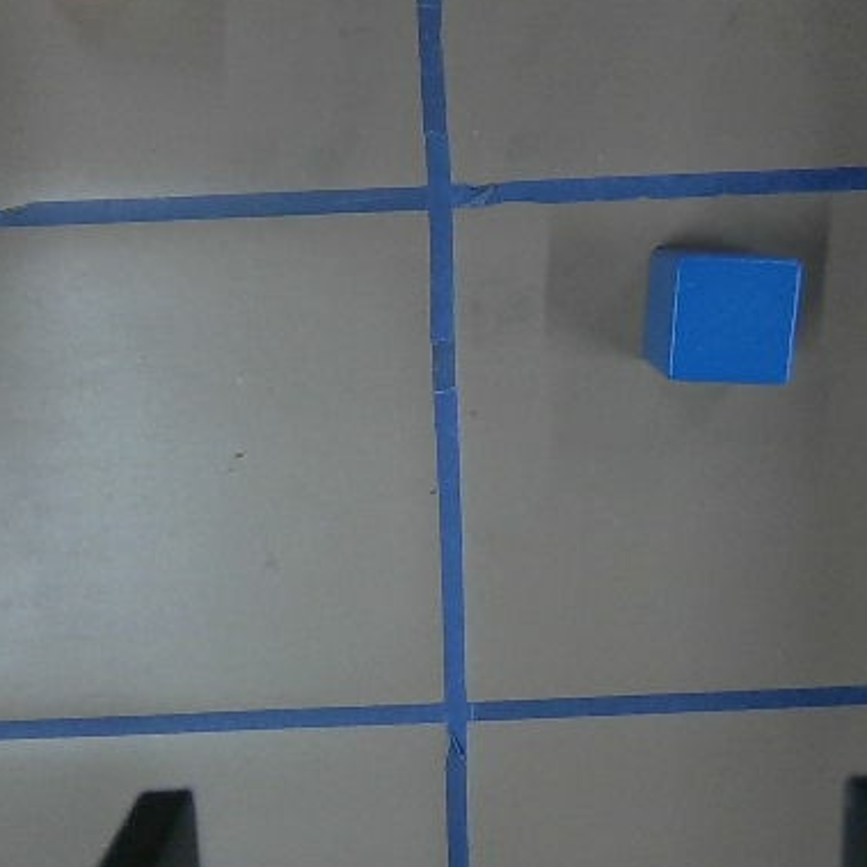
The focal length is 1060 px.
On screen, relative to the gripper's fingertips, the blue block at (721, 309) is higher.
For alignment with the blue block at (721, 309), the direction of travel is right.
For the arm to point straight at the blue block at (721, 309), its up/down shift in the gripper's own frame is 7.9cm up.
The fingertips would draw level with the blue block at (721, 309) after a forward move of 26.2cm.
